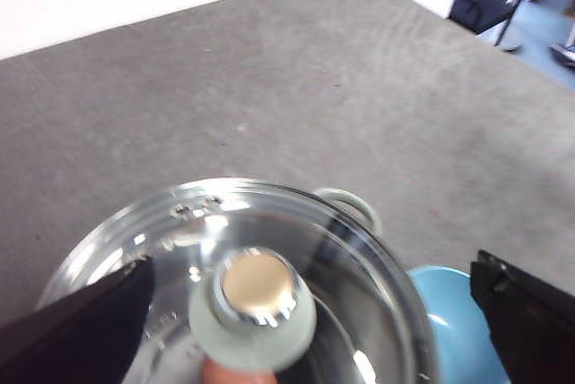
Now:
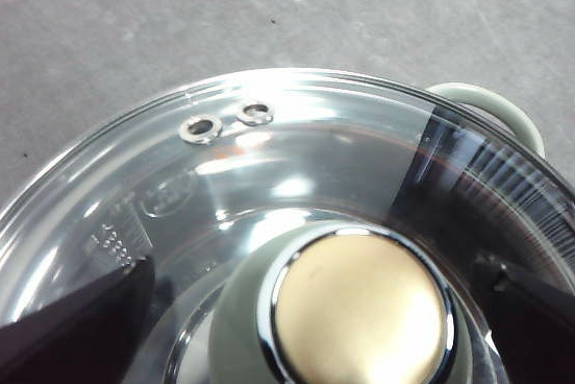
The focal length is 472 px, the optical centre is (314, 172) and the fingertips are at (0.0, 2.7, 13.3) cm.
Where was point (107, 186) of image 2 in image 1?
[128, 244]
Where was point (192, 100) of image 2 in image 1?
[175, 196]
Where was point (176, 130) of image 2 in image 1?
[168, 212]
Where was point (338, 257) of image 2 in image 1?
[251, 263]
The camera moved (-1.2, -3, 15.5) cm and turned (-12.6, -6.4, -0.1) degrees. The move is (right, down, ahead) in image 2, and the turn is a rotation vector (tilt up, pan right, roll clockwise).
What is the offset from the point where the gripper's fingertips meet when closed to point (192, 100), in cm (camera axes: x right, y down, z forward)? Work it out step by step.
Match in image 1: (175, 196)
Lens distortion: small
Corrected for the turn = (175, 196) rotated by (12.6, 6.4, 0.1) degrees = (230, 92)
Shift in x = 230 - 192 = 38 px
Pixels from centre = 230 - 314 = -84 px
Depth = (focal length * move right - pixels from centre * move ahead) / shift = (472 * (-1.2) - (-84) * 15.5) / 38 = (-566.4 - (-1302)) / 38 = 735.6 / 38 = 19.4 cm
Right of the camera = (x - centre x) * depth / focal length = (192 - 314) * 19.4 / 472 = -5.0 cm
Down from the camera = (y - centre y) * depth / focal length = (100 - 172) * 19.4 / 472 = -3.0 cm
Offset = (right, down, depth) - fingertips = (-5.0, -3.0, 19.4) - (0.0, 2.7, 13.3) = (-5.0, -5.7, 6.1) cm
Would the fingertips close on that exact spot? no
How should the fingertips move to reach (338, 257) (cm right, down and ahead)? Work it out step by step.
Match in image 1: (251, 263)
Lens distortion: small
Corrected for the turn = (251, 263) rotated by (12.6, 6.4, 0.1) degrees = (305, 158)
Shift in y = 158 - 257 = -99 px
Pixels from centre = 158 - 172 = -14 px
Depth = (focal length * move down - pixels from centre * move ahead) / shift = (472 * (-3) - (-14) * 15.5) / (-99) = (-1416 - (-217)) / (-99) = -1199 / (-99) = 12.1 cm
Right of the camera = (x - centre x) * depth / focal length = (338 - 314) * 12.1 / 472 = 0.6 cm
Down from the camera = (y - centre y) * depth / focal length = (257 - 172) * 12.1 / 472 = 2.2 cm
Offset = (right, down, depth) - fingertips = (0.6, 2.2, 12.1) - (0.0, 2.7, 13.3) = (0.6, -0.5, -1.2) cm
Would the fingertips close on that exact spot? yes
